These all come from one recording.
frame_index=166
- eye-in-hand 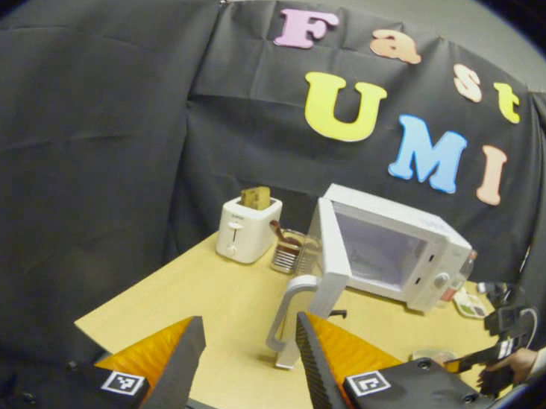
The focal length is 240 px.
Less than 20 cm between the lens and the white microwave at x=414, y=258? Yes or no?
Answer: no
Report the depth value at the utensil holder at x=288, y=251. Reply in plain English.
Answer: The utensil holder at x=288, y=251 sits about 65.1 cm away.
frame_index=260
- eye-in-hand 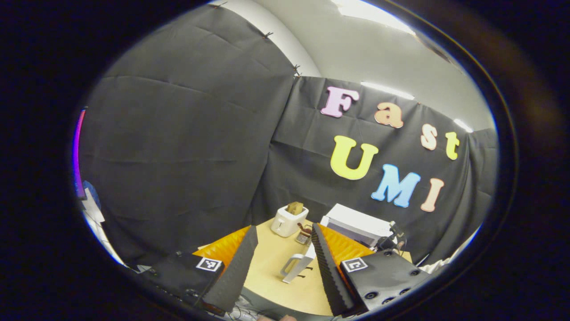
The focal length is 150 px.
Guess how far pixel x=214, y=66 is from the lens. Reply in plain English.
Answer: Somewhere near 54.3 cm.
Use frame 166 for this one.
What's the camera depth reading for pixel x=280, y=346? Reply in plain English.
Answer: About 30.5 cm from the camera.
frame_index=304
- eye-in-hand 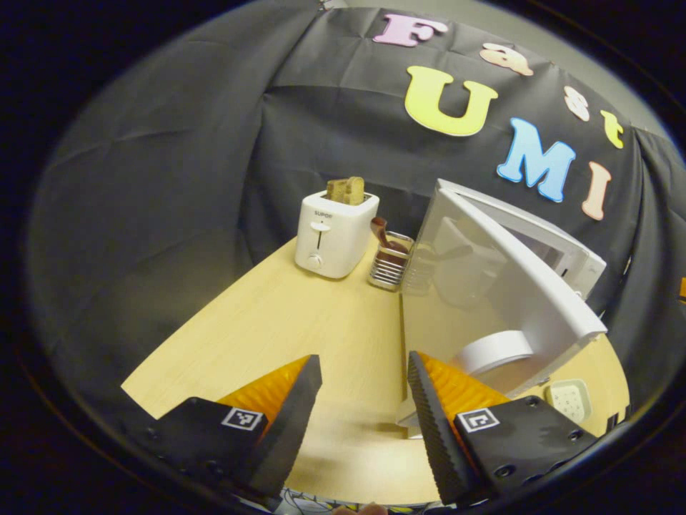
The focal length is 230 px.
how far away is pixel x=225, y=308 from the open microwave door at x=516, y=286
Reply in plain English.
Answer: Best guess: 39.8 cm.
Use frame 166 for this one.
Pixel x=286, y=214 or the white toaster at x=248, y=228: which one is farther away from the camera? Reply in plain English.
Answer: Pixel x=286, y=214, I'd say.
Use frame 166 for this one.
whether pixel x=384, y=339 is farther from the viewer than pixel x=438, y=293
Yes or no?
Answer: no
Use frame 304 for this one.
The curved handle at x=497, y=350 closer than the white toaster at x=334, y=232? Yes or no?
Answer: yes
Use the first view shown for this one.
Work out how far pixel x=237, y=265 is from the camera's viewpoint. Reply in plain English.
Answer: I'd estimate 64.5 cm.
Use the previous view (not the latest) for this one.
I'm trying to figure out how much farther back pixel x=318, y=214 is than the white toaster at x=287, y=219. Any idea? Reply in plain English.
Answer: Depth difference is 34.6 cm.
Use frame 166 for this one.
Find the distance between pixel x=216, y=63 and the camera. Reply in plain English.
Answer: Roughly 93.2 cm.
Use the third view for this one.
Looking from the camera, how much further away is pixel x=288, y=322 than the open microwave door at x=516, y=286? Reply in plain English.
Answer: About 23.5 cm further away.
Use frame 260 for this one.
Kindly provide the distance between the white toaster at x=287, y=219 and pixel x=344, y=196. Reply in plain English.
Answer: Around 52.9 cm, point to point.
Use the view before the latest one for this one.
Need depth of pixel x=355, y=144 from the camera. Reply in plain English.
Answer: About 100.8 cm.
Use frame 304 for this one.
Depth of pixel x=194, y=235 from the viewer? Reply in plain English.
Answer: Approximately 63.2 cm.
